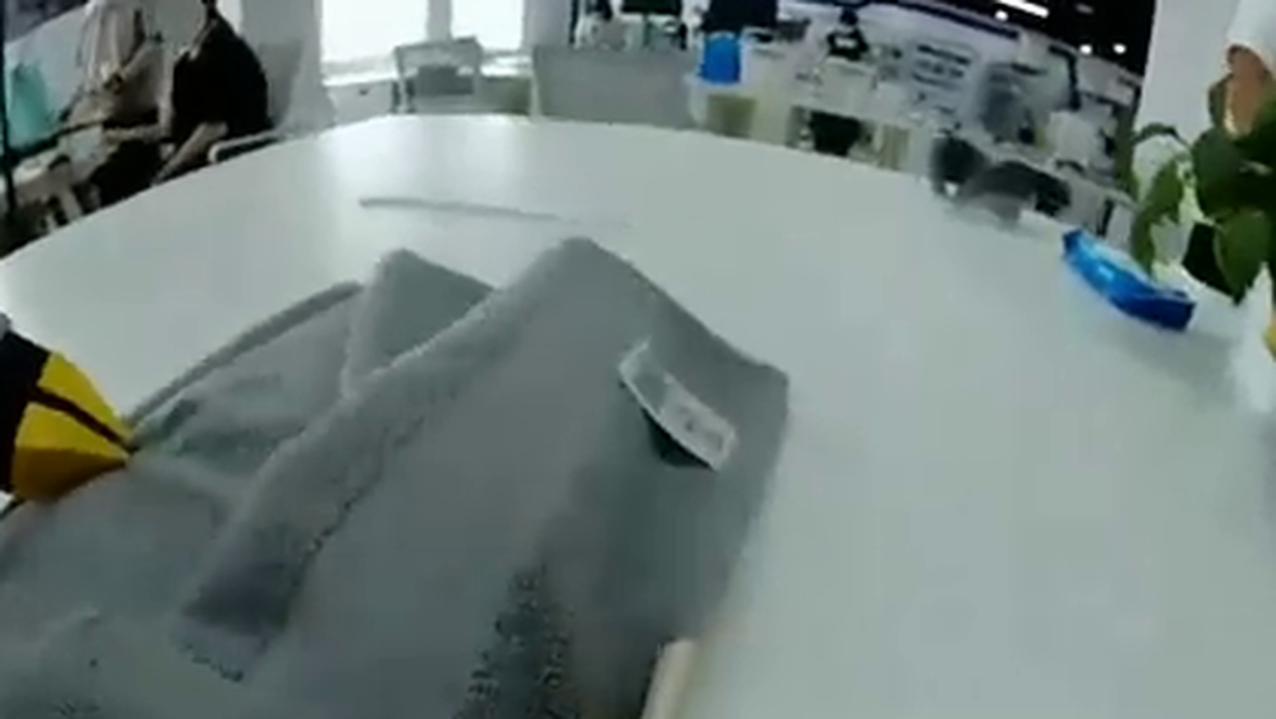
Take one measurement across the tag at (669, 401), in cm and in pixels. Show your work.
True span ≈ 4.5 cm
Edge pixels: (624, 356), (727, 459)
Span in the image = √((727 - 624)² + (459 - 356)²) = 146 px
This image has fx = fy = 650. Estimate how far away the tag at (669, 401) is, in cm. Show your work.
Distance = focal length · true span / span in the image = 650 · 4.5 / 146 = 20.0 cm
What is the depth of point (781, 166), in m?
0.748
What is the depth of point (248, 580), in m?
0.131
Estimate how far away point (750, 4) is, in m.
4.208
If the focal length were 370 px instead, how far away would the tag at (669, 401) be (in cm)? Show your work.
Distance = focal length · true span / span in the image = 370 · 4.5 / 146 = 11.4 cm
